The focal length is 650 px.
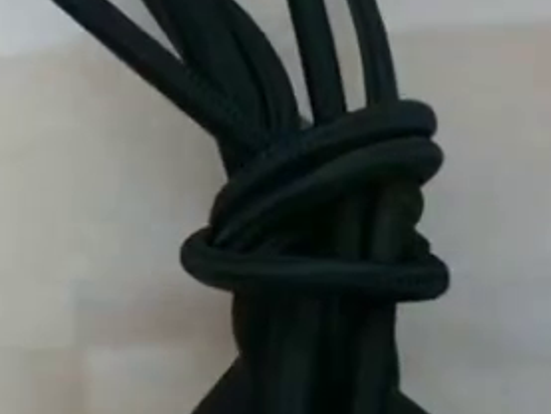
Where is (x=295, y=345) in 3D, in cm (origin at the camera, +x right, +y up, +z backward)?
(0.3, -1.9, -8.5)

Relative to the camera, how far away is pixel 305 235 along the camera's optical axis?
0.300 ft

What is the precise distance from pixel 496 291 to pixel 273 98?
0.053m

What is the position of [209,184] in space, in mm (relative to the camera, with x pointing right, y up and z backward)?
(-12, 4, -118)

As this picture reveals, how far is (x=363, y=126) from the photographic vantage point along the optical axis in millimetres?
93

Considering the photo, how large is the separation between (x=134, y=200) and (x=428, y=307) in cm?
5.6

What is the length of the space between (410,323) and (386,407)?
0.036 meters

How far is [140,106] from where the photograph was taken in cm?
12.1

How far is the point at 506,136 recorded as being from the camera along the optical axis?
121mm

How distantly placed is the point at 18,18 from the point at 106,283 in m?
0.054

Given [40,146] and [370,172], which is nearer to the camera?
[370,172]

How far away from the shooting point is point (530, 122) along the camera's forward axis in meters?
0.121

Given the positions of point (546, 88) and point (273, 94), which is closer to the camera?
point (273, 94)

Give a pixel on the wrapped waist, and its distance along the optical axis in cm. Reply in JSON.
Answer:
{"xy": [319, 231], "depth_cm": 9.2}

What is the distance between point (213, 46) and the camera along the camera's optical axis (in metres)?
0.099

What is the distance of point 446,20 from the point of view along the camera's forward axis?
0.124 metres

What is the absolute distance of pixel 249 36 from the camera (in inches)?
4.08

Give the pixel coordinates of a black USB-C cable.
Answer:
[319, 164]
